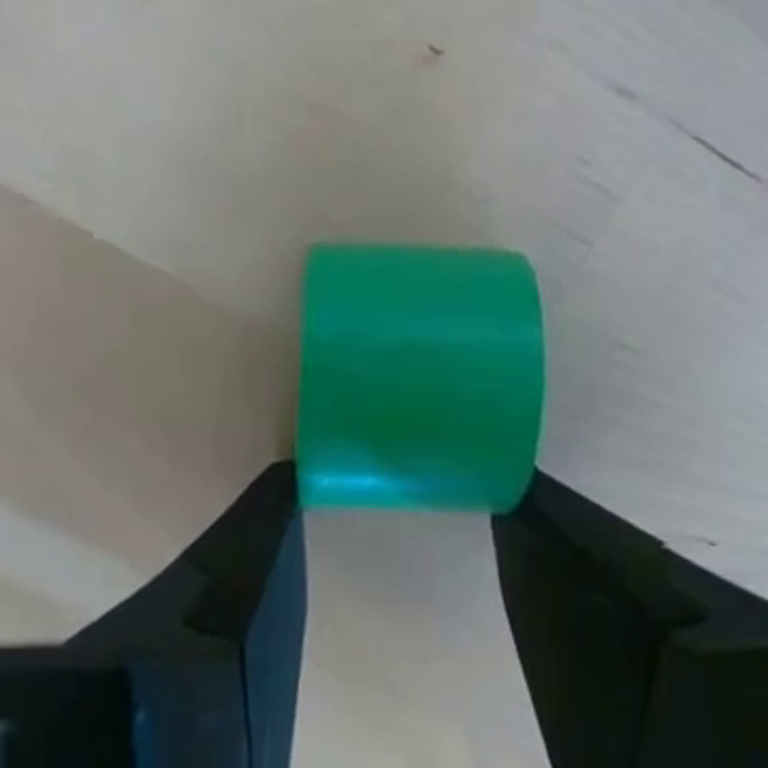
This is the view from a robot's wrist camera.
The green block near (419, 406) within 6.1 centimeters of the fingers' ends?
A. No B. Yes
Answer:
B
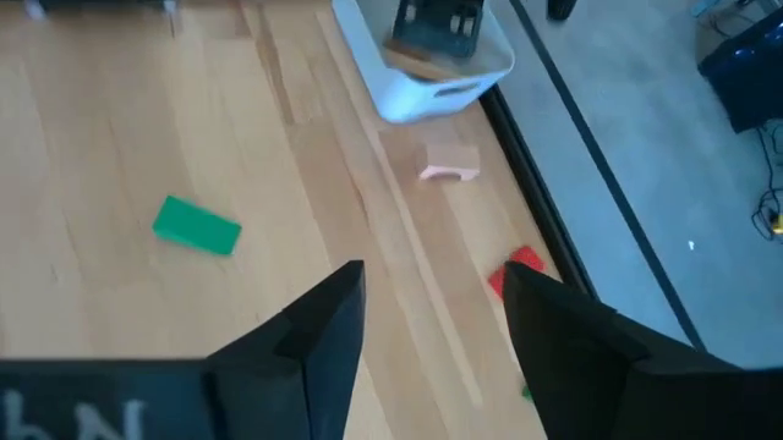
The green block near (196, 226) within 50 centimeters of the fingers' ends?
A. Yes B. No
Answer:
A
